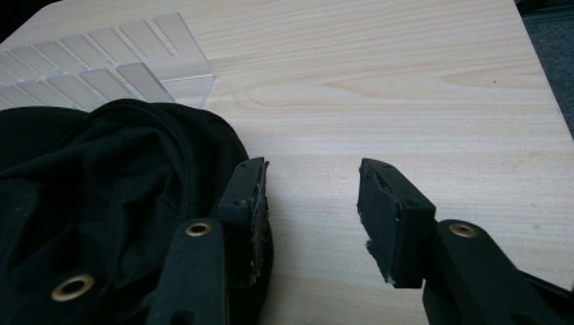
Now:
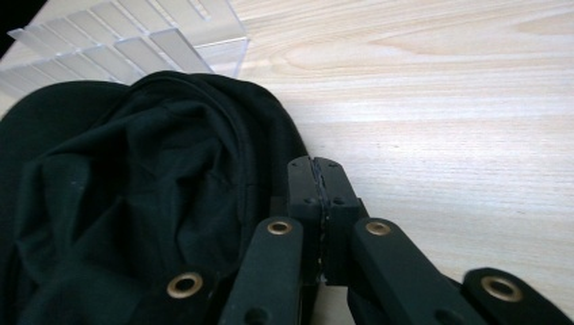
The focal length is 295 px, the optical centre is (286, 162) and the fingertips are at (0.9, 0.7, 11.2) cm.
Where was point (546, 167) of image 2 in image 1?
[467, 196]
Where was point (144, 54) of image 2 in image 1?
[110, 85]
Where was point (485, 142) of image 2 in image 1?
[419, 175]
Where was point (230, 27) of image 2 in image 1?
[198, 65]
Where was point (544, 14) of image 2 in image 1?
[465, 69]
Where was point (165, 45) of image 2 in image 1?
[132, 77]
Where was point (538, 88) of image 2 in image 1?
[460, 129]
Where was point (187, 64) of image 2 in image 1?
[153, 96]
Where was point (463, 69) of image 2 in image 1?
[402, 111]
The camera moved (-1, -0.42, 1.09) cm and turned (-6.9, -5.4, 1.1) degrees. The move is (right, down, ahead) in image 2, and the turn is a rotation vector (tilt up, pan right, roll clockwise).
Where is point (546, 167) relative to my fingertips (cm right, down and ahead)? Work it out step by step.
Match in image 1: (467, 196)
Lens distortion: small
Without the rotation = (467, 196) rotated by (6.9, 5.4, -1.1) degrees = (507, 157)
Parallax in x = 507 - 546 = -39 px
Pixels from centre = 507 - 286 = 221 px
Depth = (focal length * move right - pixels from centre * move ahead) / parallax = (295 * (-1) - 221 * 1.09) / (-39) = (-295 - 240.89) / (-39) = -535.89 / (-39) = 13.7 cm
Right of the camera = (x - centre x) * depth / focal length = (546 - 286) * 13.7 / 295 = 12.1 cm
Down from the camera = (y - centre y) * depth / focal length = (167 - 162) * 13.7 / 295 = 0.2 cm
From the fingertips = (right, down, depth) - fingertips = (12.1, 0.2, 13.7) - (0.9, 0.7, 11.2) = (11.2, -0.5, 2.5) cm
Is that point where the fingertips would close? no
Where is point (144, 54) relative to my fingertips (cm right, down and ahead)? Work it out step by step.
Match in image 1: (110, 85)
Lens distortion: small
Without the rotation = (110, 85) rotated by (6.9, 5.4, -1.1) degrees = (138, 54)
Parallax in x = 138 - 144 = -6 px, too small to triangulate
Estimated depth ~ 24.6 cm
Right of the camera ~ -12.0 cm
Down from the camera ~ -9.0 cm
From the fingertips = (right, down, depth) - fingertips = (-12.0, -9.0, 24.6) - (0.9, 0.7, 11.2) = (-12.9, -9.7, 13.4) cm
Is that point where the fingertips would close? no
